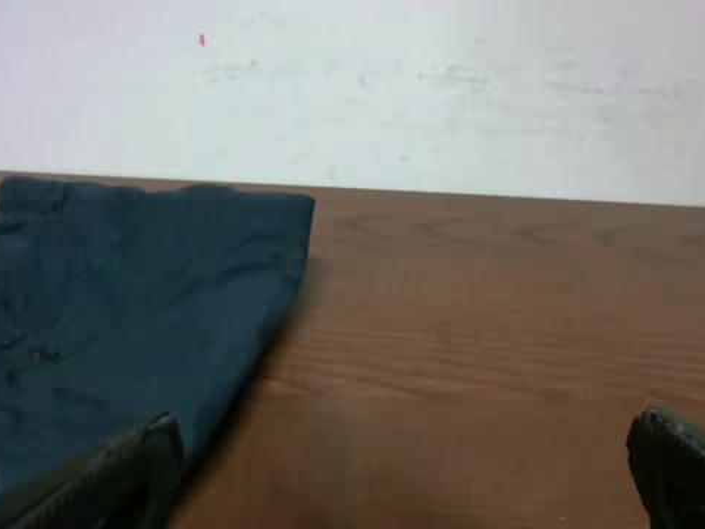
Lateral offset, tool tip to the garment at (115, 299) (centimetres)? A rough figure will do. left 20 centimetres
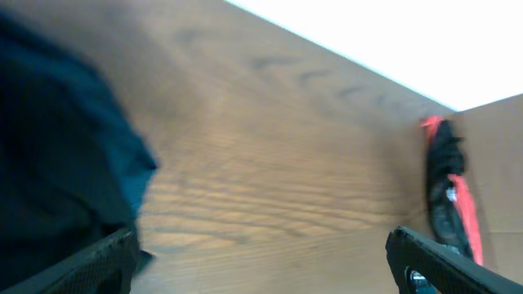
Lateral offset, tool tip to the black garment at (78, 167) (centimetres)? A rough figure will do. left 11 centimetres
